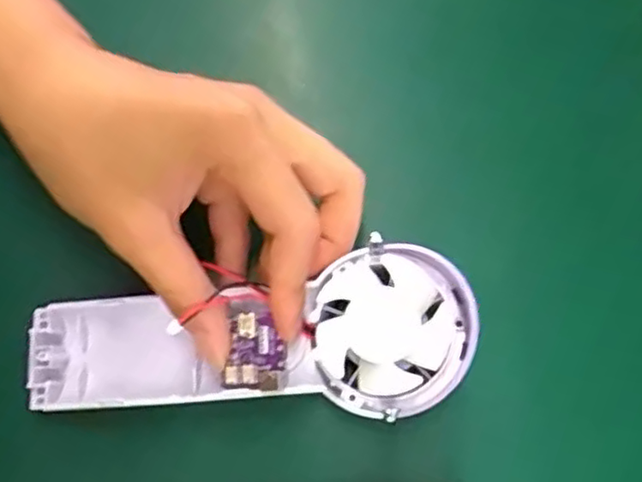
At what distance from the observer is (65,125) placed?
23.2cm

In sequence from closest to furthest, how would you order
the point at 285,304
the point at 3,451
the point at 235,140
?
the point at 235,140 < the point at 285,304 < the point at 3,451

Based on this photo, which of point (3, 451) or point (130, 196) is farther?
point (3, 451)

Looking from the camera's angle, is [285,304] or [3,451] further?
[3,451]

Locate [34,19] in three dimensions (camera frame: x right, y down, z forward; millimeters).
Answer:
(-110, -85, 253)

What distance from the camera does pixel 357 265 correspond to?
256mm

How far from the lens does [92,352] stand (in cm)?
27.3

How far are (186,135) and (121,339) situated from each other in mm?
95

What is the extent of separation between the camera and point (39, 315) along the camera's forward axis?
27.3 centimetres

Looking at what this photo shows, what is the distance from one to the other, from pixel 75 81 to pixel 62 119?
15mm

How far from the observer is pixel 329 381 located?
24.7cm

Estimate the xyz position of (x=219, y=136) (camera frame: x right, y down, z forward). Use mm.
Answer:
(-35, -36, 225)

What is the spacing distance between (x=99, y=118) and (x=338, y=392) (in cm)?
13.1

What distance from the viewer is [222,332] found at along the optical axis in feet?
0.81

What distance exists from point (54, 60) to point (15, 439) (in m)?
0.18

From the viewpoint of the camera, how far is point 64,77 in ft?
0.78

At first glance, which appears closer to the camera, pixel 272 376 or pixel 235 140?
pixel 235 140

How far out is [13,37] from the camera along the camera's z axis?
242mm

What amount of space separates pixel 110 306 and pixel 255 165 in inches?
3.60

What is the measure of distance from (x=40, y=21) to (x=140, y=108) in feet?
0.21

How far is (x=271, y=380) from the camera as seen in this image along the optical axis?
25.0cm

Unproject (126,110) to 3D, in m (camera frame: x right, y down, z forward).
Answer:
(-0.068, -0.046, 0.229)

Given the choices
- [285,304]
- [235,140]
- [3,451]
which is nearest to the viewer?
[235,140]
